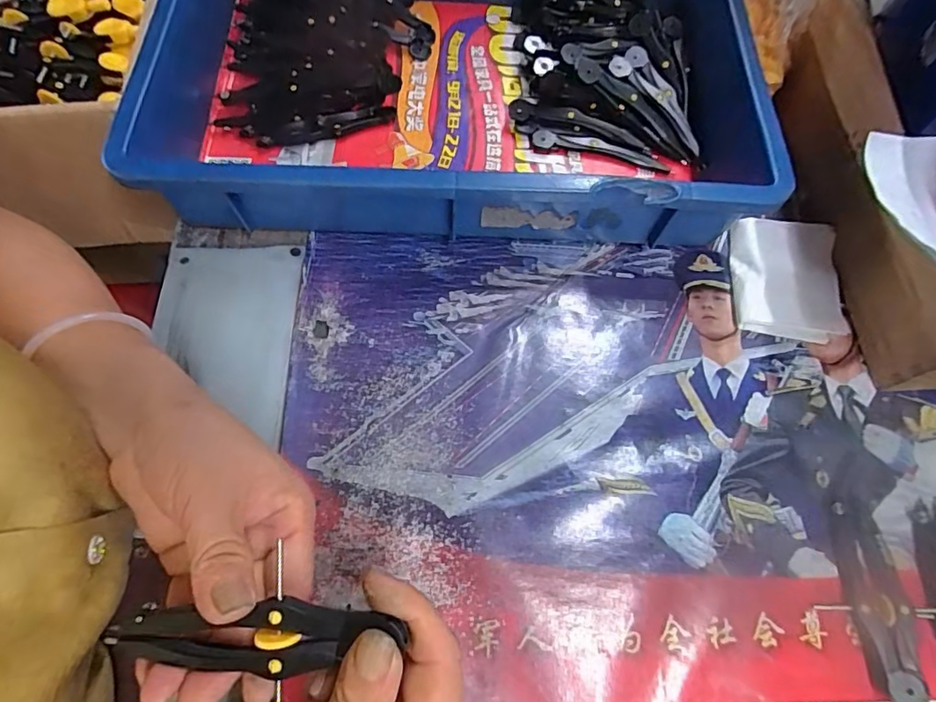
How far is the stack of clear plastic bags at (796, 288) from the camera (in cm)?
38.6
